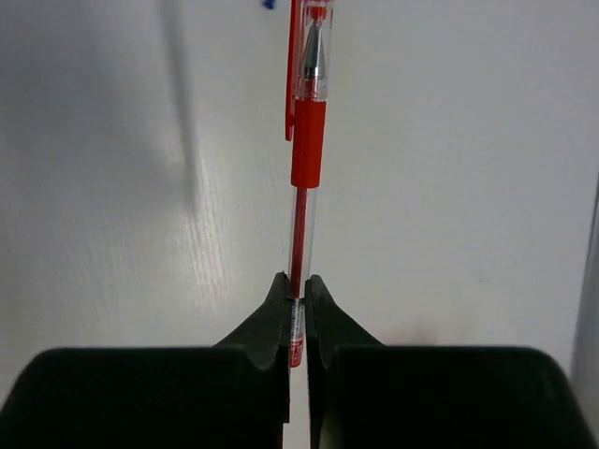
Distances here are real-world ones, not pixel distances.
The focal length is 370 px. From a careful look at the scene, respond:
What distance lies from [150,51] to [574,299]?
2.136ft

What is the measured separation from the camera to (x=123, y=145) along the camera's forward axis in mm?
253

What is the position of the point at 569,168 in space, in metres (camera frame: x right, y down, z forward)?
(0.341, -0.078, 0.471)

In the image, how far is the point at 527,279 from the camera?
0.496 meters

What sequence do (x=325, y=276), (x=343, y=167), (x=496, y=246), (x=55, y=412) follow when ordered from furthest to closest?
(x=496, y=246), (x=325, y=276), (x=343, y=167), (x=55, y=412)

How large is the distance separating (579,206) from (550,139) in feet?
0.422

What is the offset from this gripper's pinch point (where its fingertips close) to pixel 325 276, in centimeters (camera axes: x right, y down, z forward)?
(2.1, 2.4, 20.5)

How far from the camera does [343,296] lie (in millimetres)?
370

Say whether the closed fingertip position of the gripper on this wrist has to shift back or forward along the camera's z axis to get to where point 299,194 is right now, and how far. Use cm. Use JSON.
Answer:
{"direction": "back", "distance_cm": 2.4}

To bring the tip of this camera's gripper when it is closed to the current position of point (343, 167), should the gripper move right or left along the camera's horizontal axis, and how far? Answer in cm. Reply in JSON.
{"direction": "right", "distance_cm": 3.6}

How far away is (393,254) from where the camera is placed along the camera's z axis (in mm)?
383

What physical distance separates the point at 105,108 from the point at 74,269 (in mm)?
115

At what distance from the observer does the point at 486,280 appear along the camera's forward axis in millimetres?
459

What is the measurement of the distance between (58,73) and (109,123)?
1.54 inches

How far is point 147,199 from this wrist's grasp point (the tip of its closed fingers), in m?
0.171

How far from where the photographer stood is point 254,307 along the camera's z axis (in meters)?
0.330

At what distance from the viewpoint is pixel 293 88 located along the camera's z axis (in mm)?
116

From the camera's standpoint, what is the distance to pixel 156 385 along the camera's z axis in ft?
0.105

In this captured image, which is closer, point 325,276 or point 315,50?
point 315,50

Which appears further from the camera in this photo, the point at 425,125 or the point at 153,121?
the point at 425,125

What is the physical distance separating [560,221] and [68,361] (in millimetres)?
588

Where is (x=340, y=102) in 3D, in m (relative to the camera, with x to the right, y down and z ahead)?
(0.029, -0.108, 0.313)

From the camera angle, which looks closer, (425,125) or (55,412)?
(55,412)

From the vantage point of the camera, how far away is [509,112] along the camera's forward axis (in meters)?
0.401

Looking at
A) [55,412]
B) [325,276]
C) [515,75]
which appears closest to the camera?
[55,412]

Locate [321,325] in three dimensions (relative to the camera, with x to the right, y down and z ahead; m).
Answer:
(0.004, 0.024, 0.092)

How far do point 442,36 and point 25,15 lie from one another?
32.1cm
